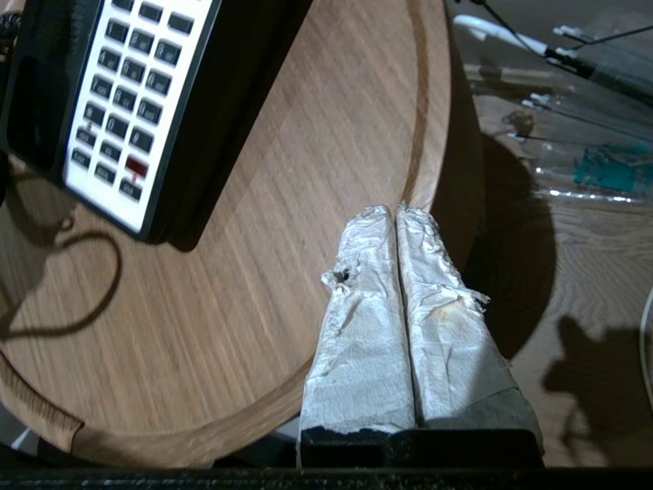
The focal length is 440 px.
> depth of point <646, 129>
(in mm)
531 mm
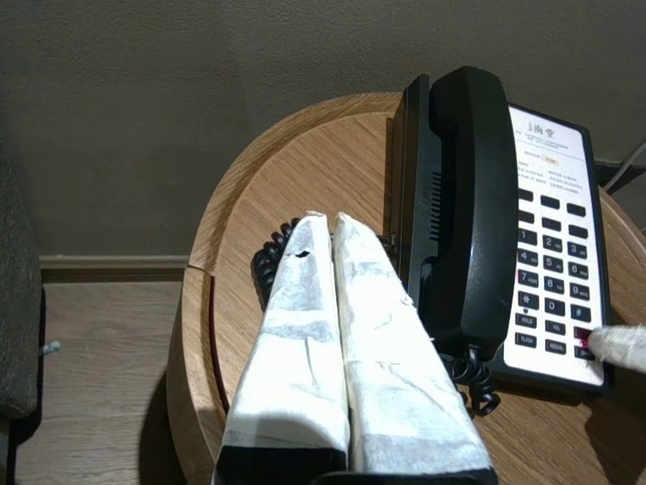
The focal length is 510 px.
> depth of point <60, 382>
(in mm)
805 mm
